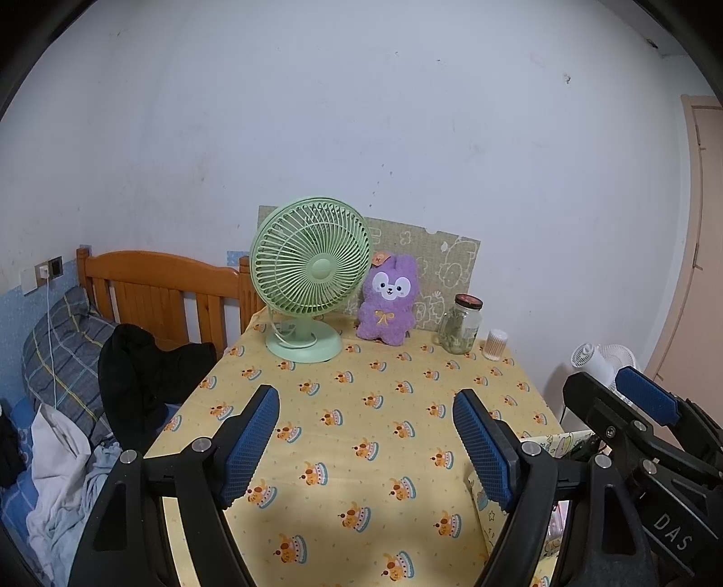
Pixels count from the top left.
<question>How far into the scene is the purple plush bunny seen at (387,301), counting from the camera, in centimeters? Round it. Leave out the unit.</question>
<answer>65</answer>
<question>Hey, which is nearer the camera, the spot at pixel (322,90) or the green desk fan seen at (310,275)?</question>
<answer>green desk fan seen at (310,275)</answer>
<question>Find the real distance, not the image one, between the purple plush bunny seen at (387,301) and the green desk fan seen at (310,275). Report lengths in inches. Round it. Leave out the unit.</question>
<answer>10</answer>
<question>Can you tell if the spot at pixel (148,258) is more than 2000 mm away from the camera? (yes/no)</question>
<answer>no</answer>
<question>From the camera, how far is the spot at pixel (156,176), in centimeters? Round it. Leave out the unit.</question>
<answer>61</answer>
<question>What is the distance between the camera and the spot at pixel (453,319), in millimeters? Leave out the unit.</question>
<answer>663</answer>
